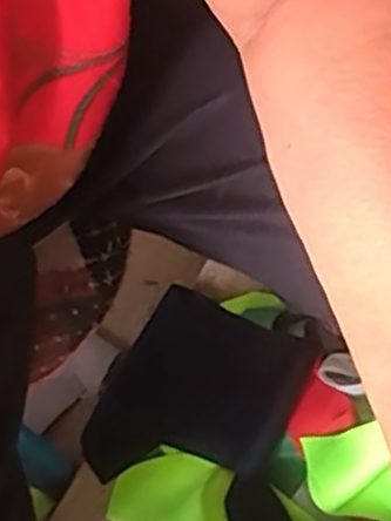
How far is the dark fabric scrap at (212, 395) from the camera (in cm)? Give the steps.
Edge pixels: (191, 289), (105, 481)
True size ≈ 17.9 cm
Size in pixels = √((191 - 105)² + (481 - 289)²) = 210 px
Focal length ≈ 810 px
Depth = focal length × true size / size in pixels = 810 × 17.9 / 210 = 69.0 cm
